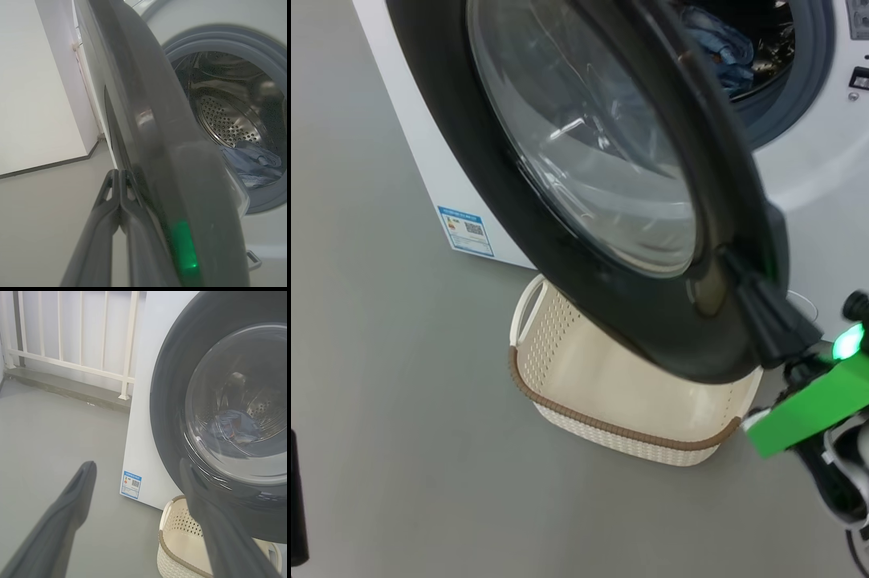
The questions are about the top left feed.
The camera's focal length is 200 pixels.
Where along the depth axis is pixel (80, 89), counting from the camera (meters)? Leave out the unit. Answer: 1.88
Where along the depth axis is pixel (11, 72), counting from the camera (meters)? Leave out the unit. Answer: 1.52
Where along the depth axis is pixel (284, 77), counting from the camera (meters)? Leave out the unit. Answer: 0.27
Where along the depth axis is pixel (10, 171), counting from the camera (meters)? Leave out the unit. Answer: 1.82
